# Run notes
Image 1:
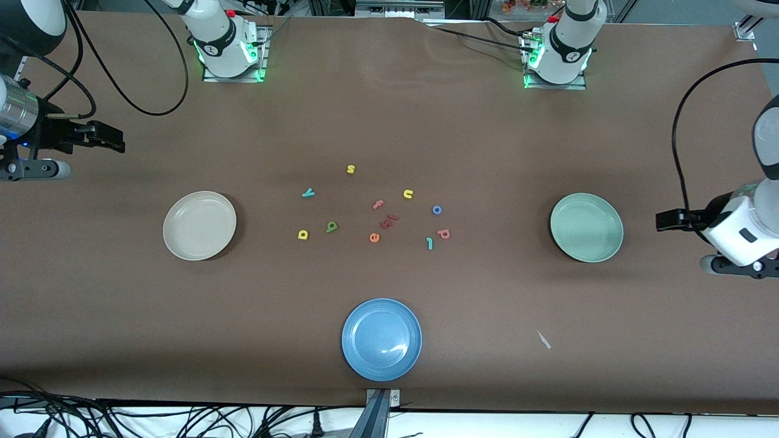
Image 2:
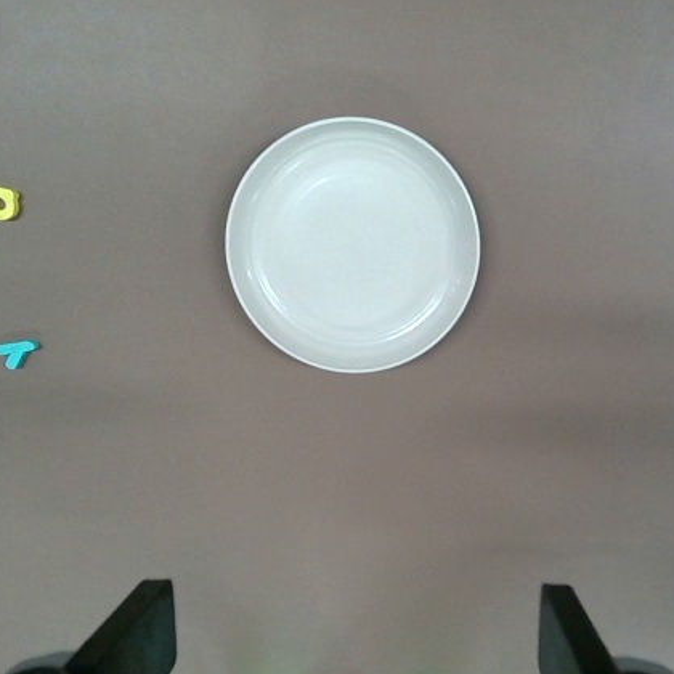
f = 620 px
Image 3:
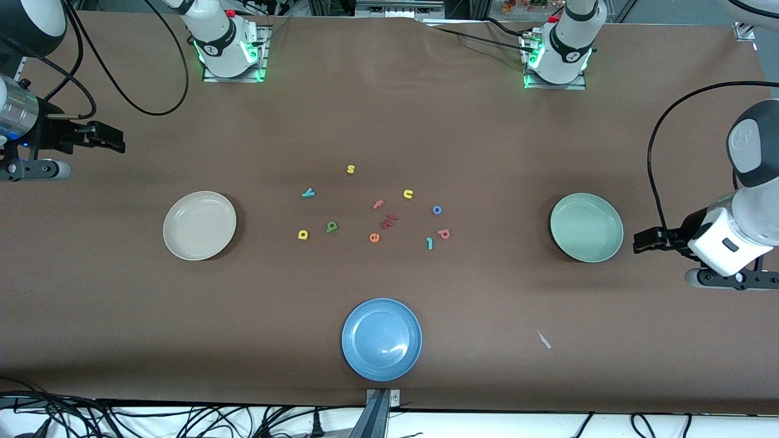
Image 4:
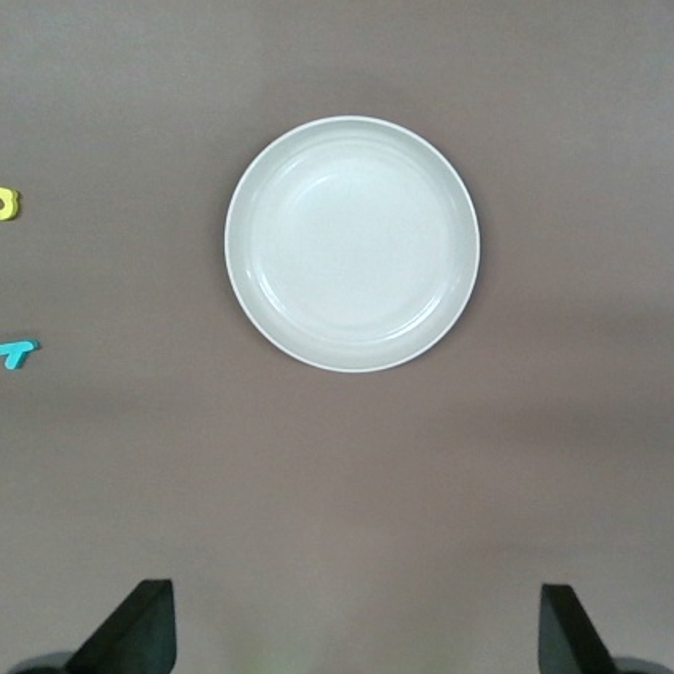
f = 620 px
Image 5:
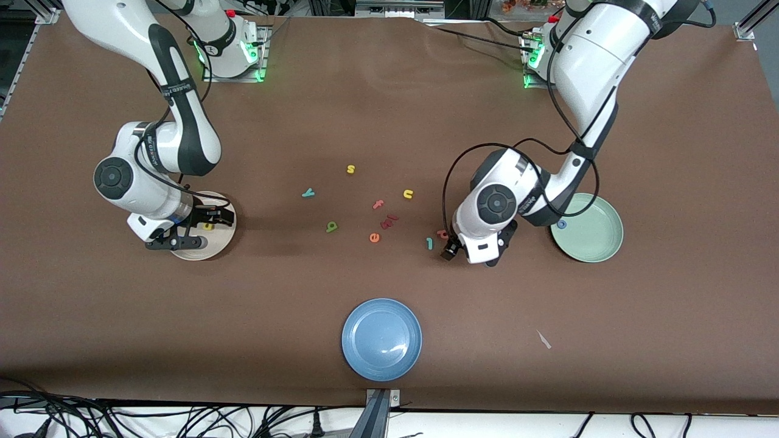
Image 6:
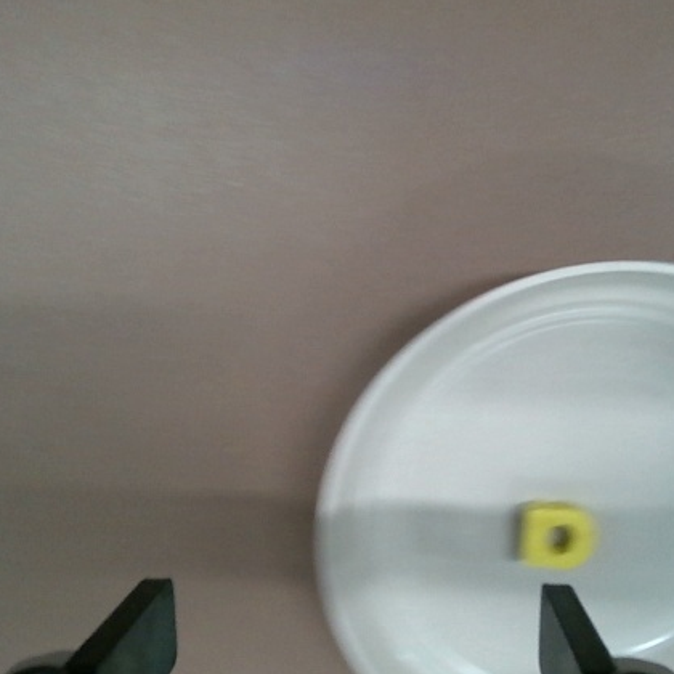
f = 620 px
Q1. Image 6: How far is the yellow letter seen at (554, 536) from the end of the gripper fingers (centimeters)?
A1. 10 centimetres

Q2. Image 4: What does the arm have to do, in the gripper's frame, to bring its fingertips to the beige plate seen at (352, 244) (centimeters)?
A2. 3 centimetres left, 12 centimetres up, 35 centimetres forward

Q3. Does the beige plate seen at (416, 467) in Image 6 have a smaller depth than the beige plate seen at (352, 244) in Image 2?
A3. yes

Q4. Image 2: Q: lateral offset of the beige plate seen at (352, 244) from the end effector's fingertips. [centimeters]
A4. 3 centimetres left

